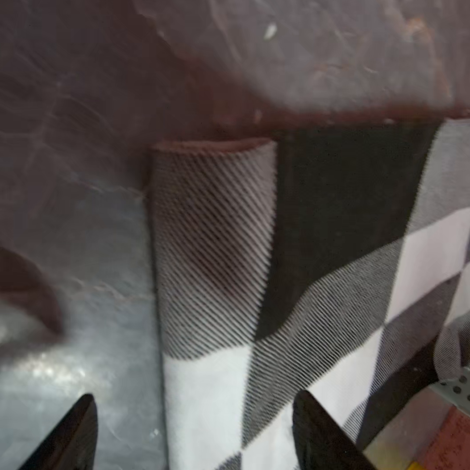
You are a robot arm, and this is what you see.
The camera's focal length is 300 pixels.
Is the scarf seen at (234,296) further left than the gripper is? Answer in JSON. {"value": false}
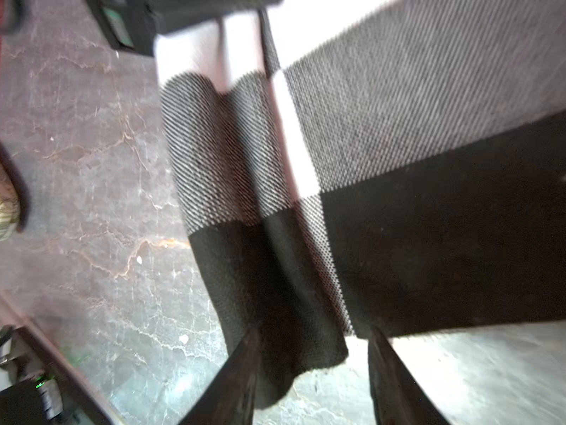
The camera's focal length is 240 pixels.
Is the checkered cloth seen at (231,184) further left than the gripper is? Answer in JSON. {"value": true}
